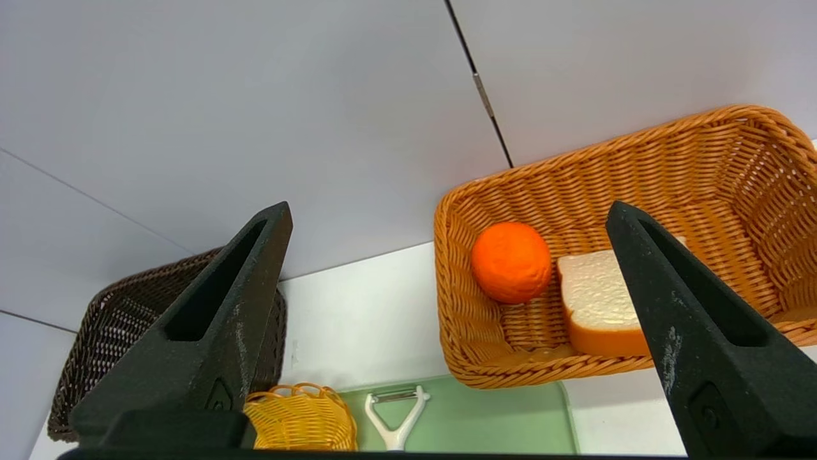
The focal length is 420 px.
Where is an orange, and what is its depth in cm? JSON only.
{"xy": [512, 266], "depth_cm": 36.4}
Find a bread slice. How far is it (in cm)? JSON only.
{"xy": [605, 333], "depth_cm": 28.1}
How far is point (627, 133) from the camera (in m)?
0.371
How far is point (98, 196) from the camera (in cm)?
43.5
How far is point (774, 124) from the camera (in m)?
0.320
